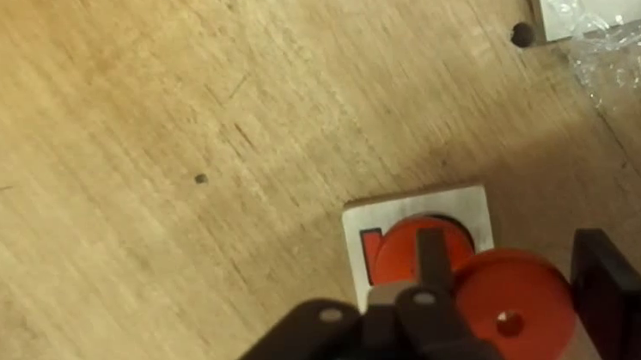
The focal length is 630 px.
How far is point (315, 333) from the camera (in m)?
0.112
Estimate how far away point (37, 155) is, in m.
0.243
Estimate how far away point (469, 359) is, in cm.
9.8
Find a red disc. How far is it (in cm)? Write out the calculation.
Location: (515, 309)
Edges: (471, 258), (563, 349)
Size in the image = √((563 - 471)² + (349 - 258)²) = 129 px
Real size ≈ 3.2 cm
Depth = focal length × real size / size in the image = 630 × 3.2 / 129 = 15.6 cm
